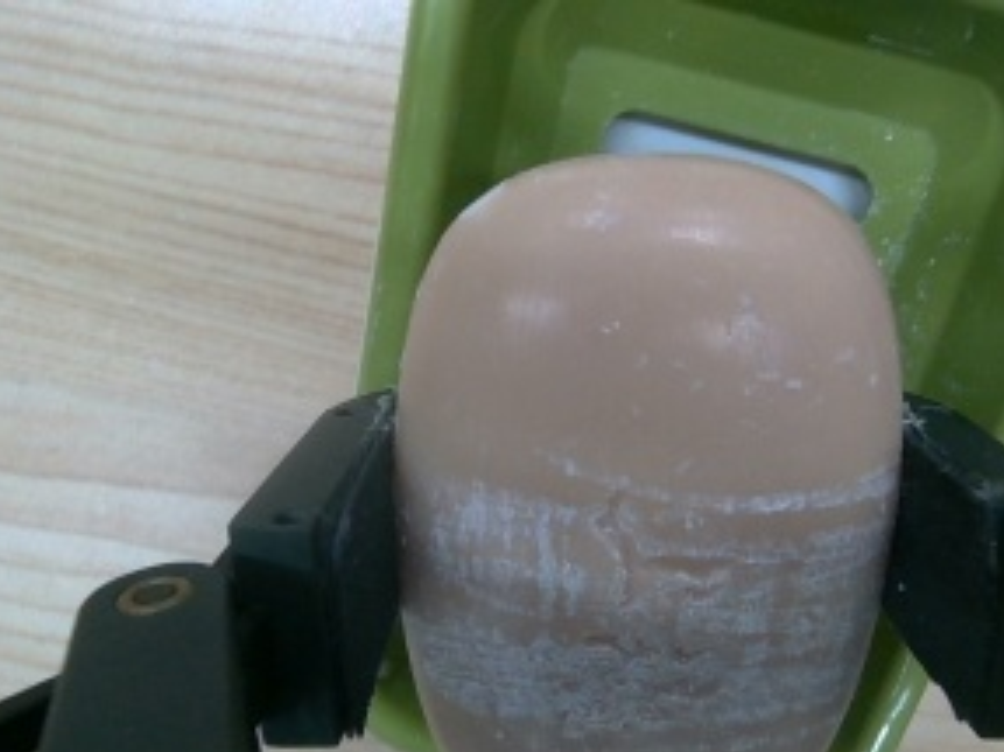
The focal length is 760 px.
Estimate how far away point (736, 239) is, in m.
0.069
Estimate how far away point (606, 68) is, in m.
0.119
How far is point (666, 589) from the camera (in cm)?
7.5
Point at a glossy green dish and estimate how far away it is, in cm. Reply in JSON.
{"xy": [991, 103], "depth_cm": 10.9}
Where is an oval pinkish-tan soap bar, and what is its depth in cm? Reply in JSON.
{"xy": [648, 428], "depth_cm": 7.0}
